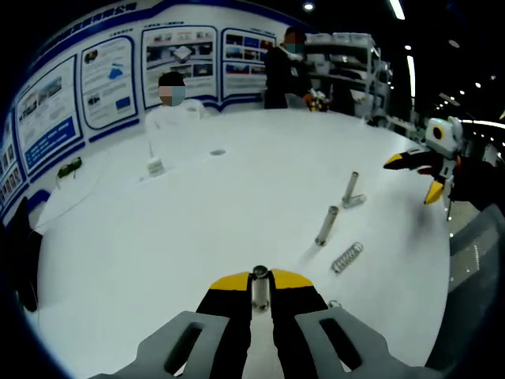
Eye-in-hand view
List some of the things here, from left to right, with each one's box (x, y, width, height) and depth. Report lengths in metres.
- white storage bin: [306, 54, 20, 9]; 2.283 m
- white storage bin: [315, 61, 16, 13]; 1.860 m
- metal spring: [327, 299, 15, 9]; 0.134 m
- metal spring: [331, 242, 32, 31]; 0.181 m

